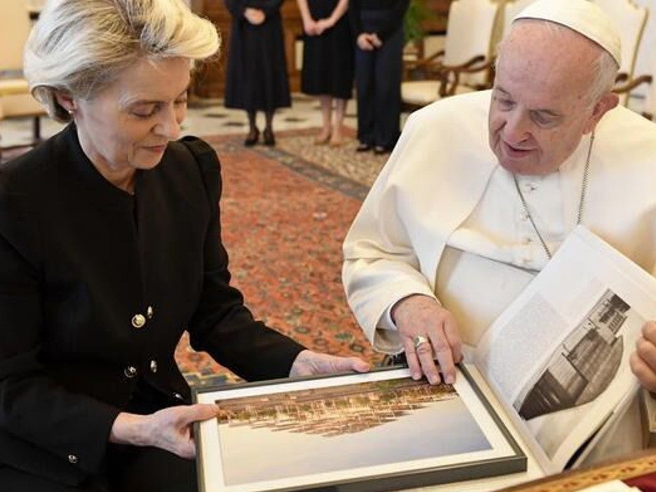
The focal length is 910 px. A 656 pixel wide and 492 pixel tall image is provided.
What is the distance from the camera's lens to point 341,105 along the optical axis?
336 inches

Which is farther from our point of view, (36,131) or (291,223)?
(36,131)

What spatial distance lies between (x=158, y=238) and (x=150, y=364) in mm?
256

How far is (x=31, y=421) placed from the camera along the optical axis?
164 cm

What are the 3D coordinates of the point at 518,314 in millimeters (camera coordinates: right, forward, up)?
(384, 1835, -137)

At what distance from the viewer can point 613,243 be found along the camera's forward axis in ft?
6.66

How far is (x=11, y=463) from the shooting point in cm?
169

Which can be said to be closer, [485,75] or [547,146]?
[547,146]

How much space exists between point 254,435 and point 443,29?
425 inches

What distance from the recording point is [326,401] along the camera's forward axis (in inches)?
61.0

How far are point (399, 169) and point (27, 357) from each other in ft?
3.32

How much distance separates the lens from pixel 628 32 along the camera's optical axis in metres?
6.41

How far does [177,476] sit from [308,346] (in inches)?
84.5

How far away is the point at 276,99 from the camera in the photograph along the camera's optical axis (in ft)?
27.7

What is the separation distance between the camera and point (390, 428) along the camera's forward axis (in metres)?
1.46

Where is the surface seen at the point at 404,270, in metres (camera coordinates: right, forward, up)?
(0.18, 2.18, -0.06)

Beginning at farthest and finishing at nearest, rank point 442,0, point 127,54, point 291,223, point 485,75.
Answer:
point 442,0
point 485,75
point 291,223
point 127,54

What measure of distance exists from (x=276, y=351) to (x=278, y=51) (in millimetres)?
6801

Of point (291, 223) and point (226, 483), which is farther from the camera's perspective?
point (291, 223)

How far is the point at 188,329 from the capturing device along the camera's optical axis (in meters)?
2.07

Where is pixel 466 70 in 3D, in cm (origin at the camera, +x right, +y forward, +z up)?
(115, 755, 146)

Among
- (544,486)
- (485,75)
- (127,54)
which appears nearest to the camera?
(544,486)

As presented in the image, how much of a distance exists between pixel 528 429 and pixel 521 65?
0.72 m
